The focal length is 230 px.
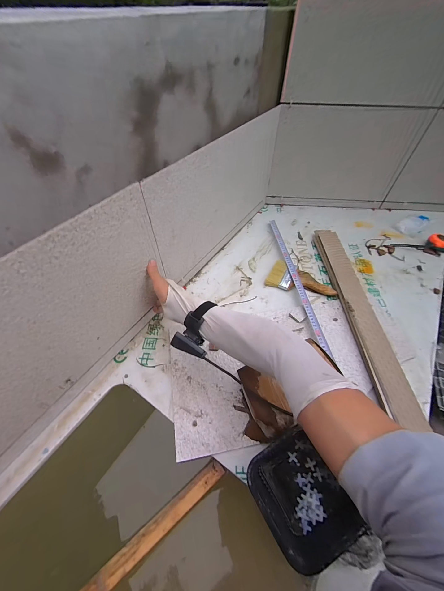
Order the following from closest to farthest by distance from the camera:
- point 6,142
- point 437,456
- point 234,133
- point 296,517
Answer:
point 437,456 < point 6,142 < point 296,517 < point 234,133

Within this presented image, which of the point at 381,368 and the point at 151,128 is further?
the point at 381,368

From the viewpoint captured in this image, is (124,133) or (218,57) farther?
(218,57)

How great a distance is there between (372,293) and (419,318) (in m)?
0.12

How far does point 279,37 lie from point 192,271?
2.084 feet

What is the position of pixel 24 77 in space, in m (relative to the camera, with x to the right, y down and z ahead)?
(-0.214, -0.237, 0.248)

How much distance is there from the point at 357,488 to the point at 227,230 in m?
0.72

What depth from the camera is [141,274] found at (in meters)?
0.51

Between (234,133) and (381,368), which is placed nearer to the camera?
(381,368)

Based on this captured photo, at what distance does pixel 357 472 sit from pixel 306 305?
0.46 metres

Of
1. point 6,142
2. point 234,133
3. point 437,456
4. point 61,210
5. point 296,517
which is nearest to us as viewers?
point 437,456

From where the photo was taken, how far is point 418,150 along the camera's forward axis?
0.71 meters

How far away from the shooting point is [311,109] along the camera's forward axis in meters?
0.76

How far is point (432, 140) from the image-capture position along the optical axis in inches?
26.69

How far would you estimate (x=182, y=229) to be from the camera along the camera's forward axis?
0.57 meters

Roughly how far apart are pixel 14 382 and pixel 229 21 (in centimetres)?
74.9

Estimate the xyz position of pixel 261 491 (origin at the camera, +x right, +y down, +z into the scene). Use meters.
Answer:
(0.065, 0.321, 0.374)

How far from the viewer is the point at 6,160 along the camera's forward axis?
0.27 meters

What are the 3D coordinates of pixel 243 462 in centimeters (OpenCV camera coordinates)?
(4.2, 32.3, 44.0)

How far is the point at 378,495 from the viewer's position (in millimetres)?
184

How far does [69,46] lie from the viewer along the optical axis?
265 mm

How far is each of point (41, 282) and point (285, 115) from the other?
0.82 m

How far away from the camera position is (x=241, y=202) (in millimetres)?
794
